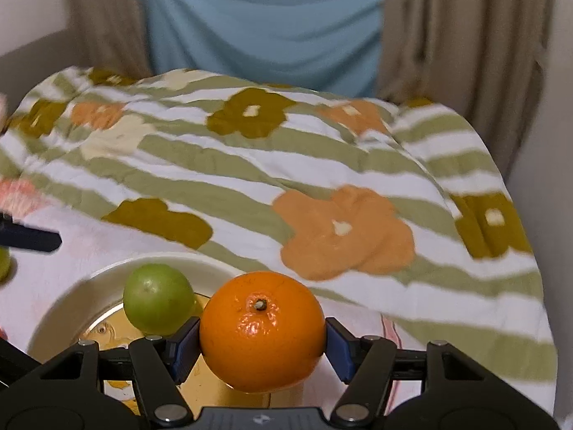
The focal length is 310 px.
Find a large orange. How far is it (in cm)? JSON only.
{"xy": [263, 323], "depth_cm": 11.8}
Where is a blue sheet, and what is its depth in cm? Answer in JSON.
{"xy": [319, 42], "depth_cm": 109.9}
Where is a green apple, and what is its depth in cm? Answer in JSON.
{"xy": [157, 295], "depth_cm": 19.9}
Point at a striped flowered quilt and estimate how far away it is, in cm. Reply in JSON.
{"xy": [381, 205], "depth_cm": 59.0}
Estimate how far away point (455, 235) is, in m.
0.531
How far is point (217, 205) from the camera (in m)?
0.611
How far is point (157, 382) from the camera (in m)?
0.070
